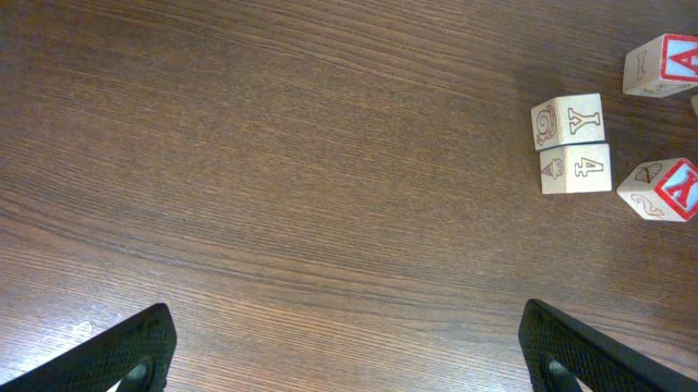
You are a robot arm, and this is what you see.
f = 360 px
how far r the fingers from the red-bordered block at x=680, y=52
Answer in cm. Roughly is fine. about 28 cm
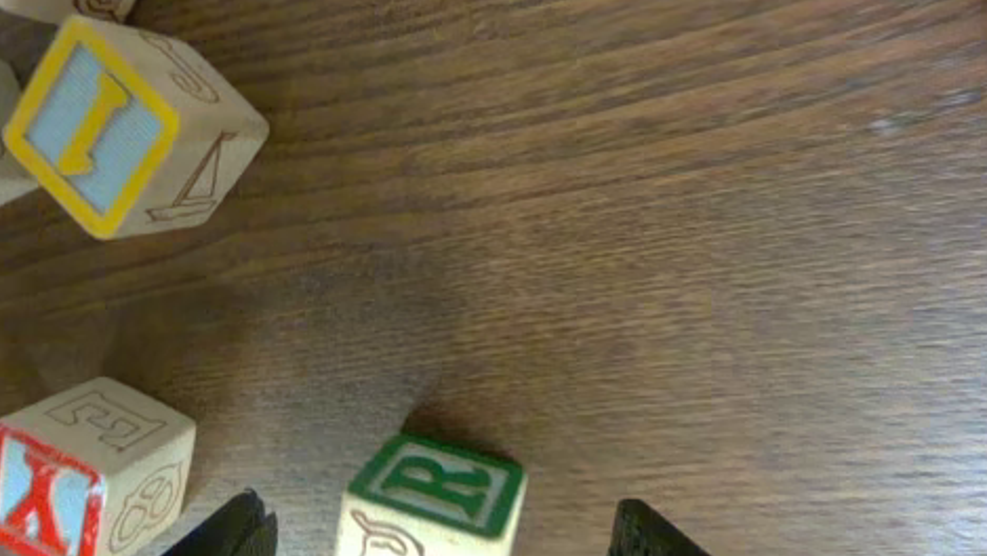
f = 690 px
how far r the fingers from the red-bordered block at x=43, y=487
Answer in cm. Roughly is fine. about 9 cm
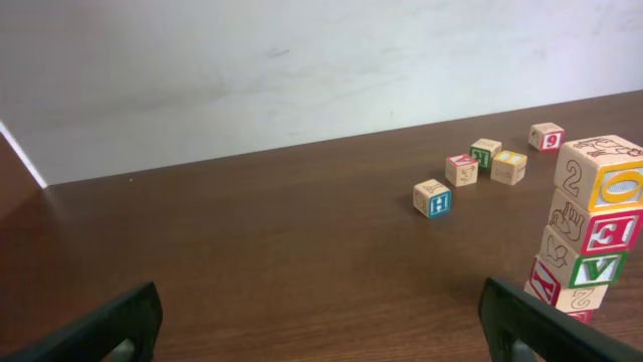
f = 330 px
how far r the fingers from the block at x=599, y=166
Answer in cm. Roughly is fine. about 17 cm
